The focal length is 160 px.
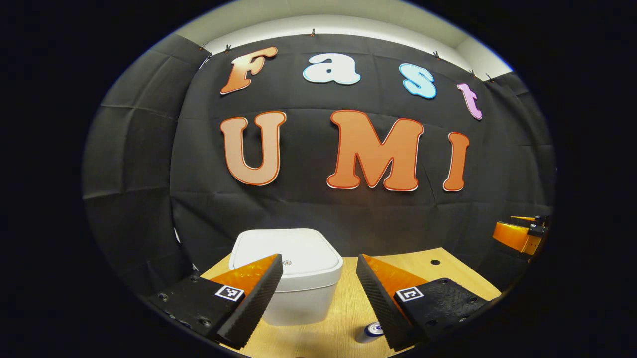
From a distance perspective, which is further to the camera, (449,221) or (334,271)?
(449,221)

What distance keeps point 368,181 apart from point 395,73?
550 mm

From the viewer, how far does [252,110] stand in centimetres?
55.0

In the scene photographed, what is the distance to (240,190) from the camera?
648 mm

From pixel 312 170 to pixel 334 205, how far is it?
17.6 cm

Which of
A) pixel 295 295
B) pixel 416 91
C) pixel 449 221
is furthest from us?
pixel 449 221

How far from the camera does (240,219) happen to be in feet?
2.23

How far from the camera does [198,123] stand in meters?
0.55

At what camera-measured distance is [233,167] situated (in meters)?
0.61

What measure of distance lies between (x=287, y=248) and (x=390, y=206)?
0.45 metres

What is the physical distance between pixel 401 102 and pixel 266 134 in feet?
1.77

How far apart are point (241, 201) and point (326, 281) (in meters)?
0.56

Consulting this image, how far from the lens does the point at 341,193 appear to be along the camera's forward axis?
0.58m

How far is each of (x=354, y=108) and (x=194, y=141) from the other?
0.73m

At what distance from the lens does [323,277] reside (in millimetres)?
231

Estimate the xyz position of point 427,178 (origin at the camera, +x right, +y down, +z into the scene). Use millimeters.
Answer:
(446, -14, 541)

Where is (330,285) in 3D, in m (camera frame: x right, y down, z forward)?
(0.022, 0.225, 0.240)

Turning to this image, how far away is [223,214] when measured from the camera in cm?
66.1

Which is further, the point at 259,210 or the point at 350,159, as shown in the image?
the point at 259,210

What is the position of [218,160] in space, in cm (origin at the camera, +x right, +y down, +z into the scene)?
(-45.6, -11.0, 61.0)

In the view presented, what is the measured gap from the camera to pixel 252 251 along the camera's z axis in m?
0.29

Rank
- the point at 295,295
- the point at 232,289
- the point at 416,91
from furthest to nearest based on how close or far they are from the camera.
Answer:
the point at 416,91
the point at 295,295
the point at 232,289

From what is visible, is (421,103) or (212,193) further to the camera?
(212,193)
